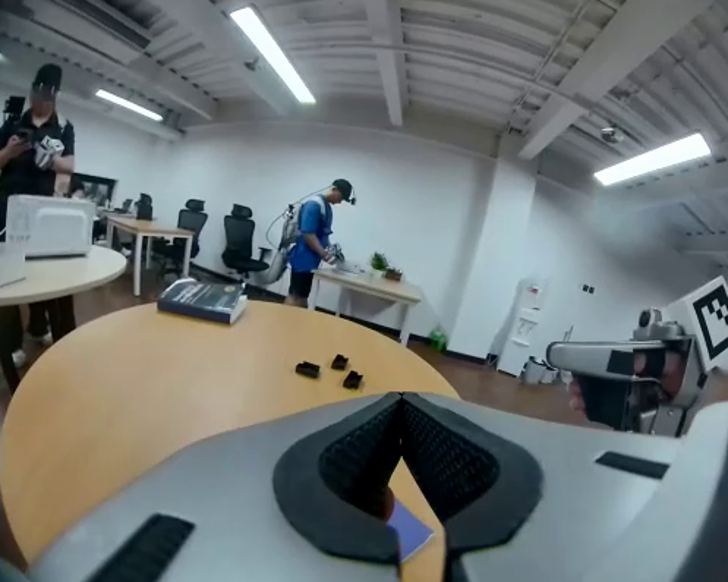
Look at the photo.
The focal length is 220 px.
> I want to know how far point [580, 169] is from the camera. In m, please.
Close to 1.919 metres.
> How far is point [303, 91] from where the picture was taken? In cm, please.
It's about 169.5 centimetres away.
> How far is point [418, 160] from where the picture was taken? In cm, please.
The depth is 249.8 centimetres.
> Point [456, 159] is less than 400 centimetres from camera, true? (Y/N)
Y
